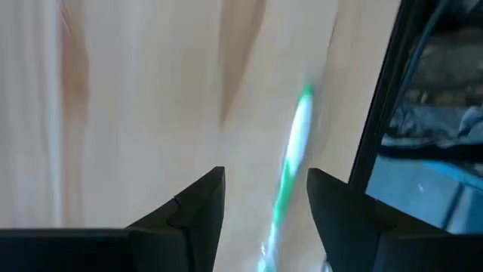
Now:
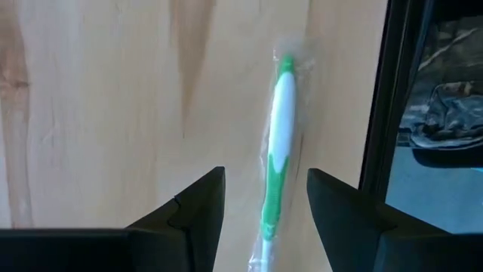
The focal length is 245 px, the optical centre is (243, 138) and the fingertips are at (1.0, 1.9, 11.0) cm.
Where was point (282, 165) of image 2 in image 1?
[296, 170]
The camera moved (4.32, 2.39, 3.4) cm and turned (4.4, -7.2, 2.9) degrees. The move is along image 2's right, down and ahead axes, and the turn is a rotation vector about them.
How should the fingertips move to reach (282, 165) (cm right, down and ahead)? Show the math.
In image 1: (296, 170)
Lens distortion: small
Without the rotation = (296, 170) rotated by (-4.4, 7.2, -2.9) degrees = (332, 187)
Shift in x = 332 - 282 = 50 px
Pixels from centre = 332 - 243 = 89 px
Depth = (focal length * move right - pixels from centre * move ahead) / shift = (245 * 4.32 - 89 * 3.4) / 50 = (1058.4 - 302.6) / 50 = 755.8 / 50 = 15.1 cm
Right of the camera = (x - centre x) * depth / focal length = (282 - 243) * 15.1 / 245 = 2.4 cm
Down from the camera = (y - centre y) * depth / focal length = (165 - 138) * 15.1 / 245 = 1.7 cm
Offset = (right, down, depth) - fingertips = (2.4, 1.7, 15.1) - (1.0, 1.9, 11.0) = (1.4, -0.2, 4.1) cm
Between the fingers? no
